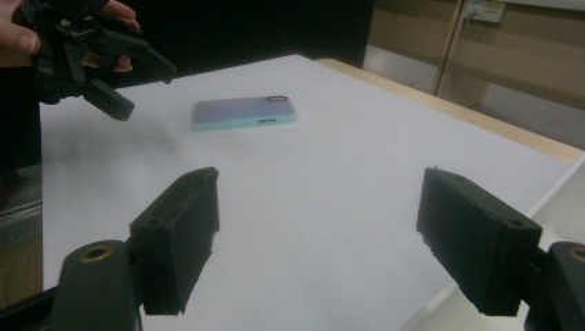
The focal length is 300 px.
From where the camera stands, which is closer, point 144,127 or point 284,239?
point 284,239

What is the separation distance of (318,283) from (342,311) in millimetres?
26

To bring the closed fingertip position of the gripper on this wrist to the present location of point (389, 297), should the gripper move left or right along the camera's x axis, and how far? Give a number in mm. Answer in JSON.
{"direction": "right", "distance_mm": 59}

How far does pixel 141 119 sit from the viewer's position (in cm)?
43.1

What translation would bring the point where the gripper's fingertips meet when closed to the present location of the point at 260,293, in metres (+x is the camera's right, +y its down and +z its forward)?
(-0.032, 0.083, 0.097)

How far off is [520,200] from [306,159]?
0.222 metres

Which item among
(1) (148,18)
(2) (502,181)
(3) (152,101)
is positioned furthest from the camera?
(1) (148,18)

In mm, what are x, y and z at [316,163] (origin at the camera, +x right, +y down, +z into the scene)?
(28, -3, 347)

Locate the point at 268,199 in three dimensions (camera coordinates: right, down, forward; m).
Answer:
(-0.024, 0.033, 0.295)

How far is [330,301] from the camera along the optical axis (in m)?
0.205

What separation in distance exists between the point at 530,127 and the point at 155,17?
6.661 feet

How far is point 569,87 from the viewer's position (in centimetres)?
125.8

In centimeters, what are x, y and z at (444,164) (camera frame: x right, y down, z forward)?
(17.7, -0.1, 34.6)

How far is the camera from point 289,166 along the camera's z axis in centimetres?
34.2

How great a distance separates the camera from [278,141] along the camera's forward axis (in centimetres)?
38.8

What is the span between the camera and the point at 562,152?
0.402m

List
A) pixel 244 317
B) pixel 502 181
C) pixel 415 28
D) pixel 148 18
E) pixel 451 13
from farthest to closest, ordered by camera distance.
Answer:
pixel 415 28 → pixel 451 13 → pixel 148 18 → pixel 502 181 → pixel 244 317

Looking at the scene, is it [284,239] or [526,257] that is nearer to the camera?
[526,257]

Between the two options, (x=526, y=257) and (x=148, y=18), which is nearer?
(x=526, y=257)

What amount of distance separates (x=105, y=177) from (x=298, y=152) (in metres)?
0.216

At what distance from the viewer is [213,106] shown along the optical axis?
0.467 m

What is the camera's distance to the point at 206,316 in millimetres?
195

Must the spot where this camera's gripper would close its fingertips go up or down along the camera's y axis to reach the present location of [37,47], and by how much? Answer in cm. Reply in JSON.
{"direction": "up", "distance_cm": 10.7}

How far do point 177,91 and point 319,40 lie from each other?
99.9cm

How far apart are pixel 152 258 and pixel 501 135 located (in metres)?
0.507

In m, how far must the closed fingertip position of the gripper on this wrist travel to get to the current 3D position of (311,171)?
0.221

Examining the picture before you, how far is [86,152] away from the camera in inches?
14.13
